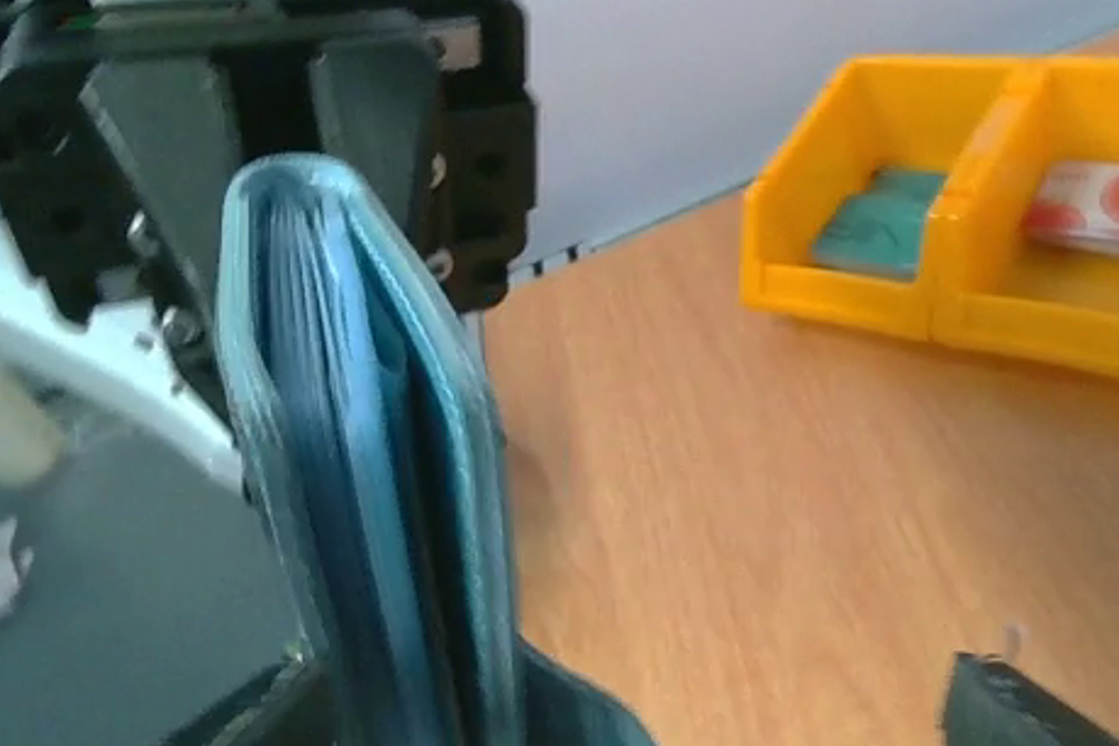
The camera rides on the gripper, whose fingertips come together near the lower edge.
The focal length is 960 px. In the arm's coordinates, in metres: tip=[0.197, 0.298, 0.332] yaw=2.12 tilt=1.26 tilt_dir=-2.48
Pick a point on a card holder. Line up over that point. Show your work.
Card holder: at (362, 552)
Spot straight below the gripper: (663, 744)
Offset right in the image ~ -0.019 m
Offset up in the image ~ 0.008 m
Image right, in the arm's axes = (cos(yaw), sin(yaw)) = (cos(2.12), sin(2.12)) = (-0.522, 0.853)
Image up, in the arm's axes = (-sin(yaw), cos(yaw)) = (-0.853, -0.522)
Move = offset right * image right + offset up * image up = -0.019 * (-0.522, 0.853) + 0.008 * (-0.853, -0.522) = (0.003, -0.020) m
Target = tip + move = (0.197, 0.298) + (0.003, -0.020) = (0.200, 0.278) m
Distance to move = sqrt(0.003**2 + (-0.020)**2) = 0.02022 m
Lined up before moving (within 0.02 m)? 0.02022 >= 0.02, so no
